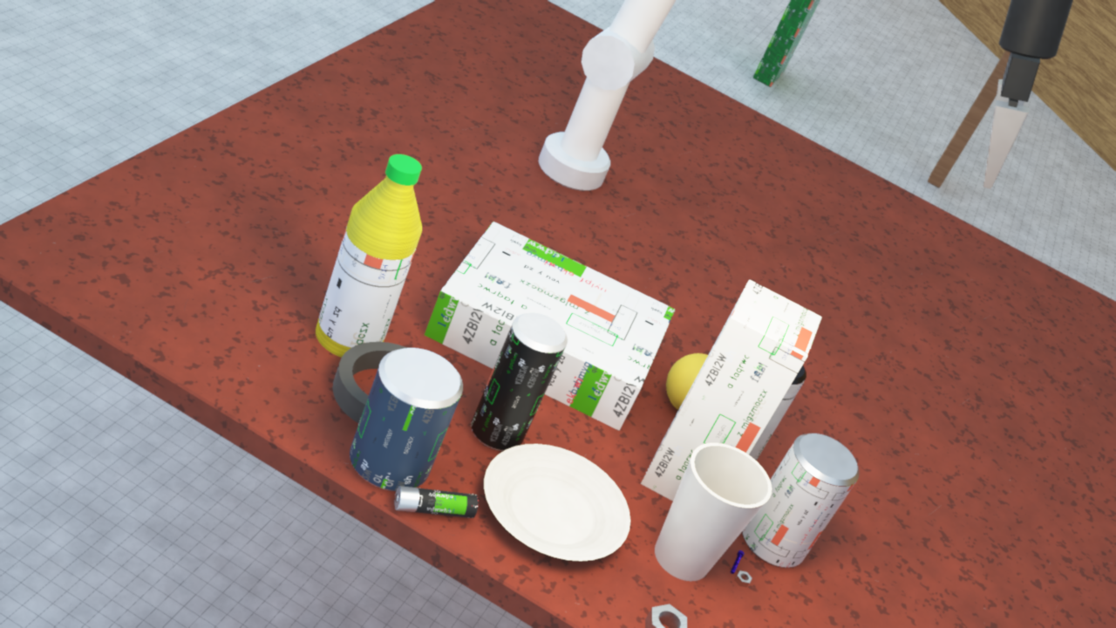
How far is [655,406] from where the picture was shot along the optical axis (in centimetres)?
136.6

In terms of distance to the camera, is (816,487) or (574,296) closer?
(816,487)

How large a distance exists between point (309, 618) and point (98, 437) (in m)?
0.428

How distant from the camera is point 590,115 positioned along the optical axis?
5.294 feet

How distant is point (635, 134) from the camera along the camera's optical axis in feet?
6.030

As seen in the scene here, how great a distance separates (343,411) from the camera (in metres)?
1.198

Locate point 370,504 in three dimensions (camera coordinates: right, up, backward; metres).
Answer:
(-0.162, -0.165, -1.125)

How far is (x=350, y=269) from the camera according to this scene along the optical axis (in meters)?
1.202

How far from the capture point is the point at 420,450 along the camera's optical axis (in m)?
1.111

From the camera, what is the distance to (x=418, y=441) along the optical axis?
110.3 centimetres

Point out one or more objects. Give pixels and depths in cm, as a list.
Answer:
- plate (557, 501): 119.6 cm
- nut (745, 579): 120.6 cm

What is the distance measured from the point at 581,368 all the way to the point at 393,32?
74.6 cm

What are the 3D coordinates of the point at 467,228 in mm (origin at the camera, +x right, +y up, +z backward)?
(-104, 99, -1506)

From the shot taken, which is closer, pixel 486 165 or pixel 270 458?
pixel 270 458

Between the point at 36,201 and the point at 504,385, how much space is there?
4.687ft

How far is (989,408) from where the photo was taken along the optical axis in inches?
62.66

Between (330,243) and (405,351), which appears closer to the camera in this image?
(405,351)

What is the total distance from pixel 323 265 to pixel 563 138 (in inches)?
16.81
